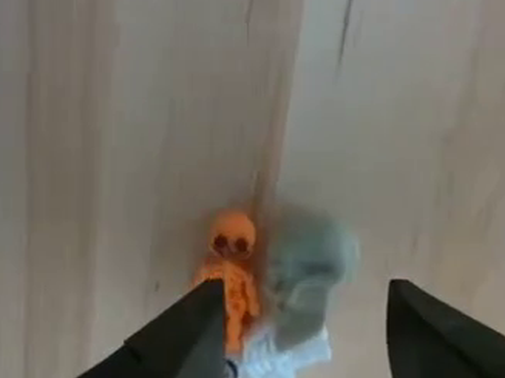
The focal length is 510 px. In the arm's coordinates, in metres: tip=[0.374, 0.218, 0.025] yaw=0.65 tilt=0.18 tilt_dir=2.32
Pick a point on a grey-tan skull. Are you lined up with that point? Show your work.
Grey-tan skull: at (303, 266)
Where the gripper would land: (314, 295)
Error right in the image ≈ -0.002 m
Error up in the image ≈ 0.007 m
Image right, in the arm's axes = (cos(yaw), sin(yaw)) = (cos(0.65), sin(0.65)) = (0.796, 0.605)
Image up, in the arm's axes = (-sin(yaw), cos(yaw)) = (-0.605, 0.796)
Move = error right * image right + error up * image up = -0.002 * (0.796, 0.605) + 0.007 * (-0.605, 0.796) = (-0.006, 0.004) m
Goal = tip + move = (0.374, 0.218) + (-0.006, 0.004) = (0.368, 0.222) m
Length of the move = sqrt((-0.006)^2 + 0.004^2) = 0.007 m
Lined up (within 0.02 m)? 0.007 < 0.02, so yes
